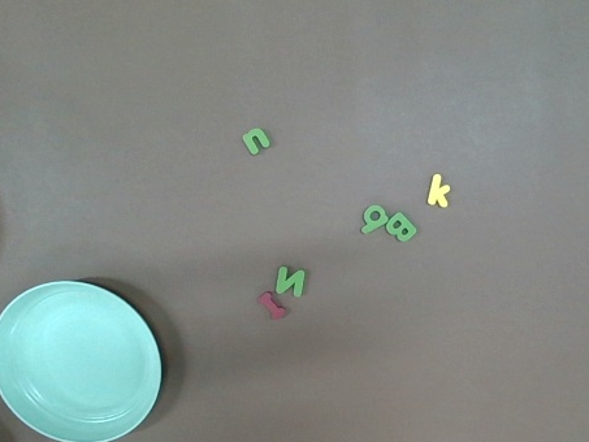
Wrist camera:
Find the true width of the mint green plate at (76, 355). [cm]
Somewhere near 20 cm.
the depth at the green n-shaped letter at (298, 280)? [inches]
23 in, roughly.
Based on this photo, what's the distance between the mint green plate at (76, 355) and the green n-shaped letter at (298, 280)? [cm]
roughly 28 cm
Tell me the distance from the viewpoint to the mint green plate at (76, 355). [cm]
Approximately 60 cm.
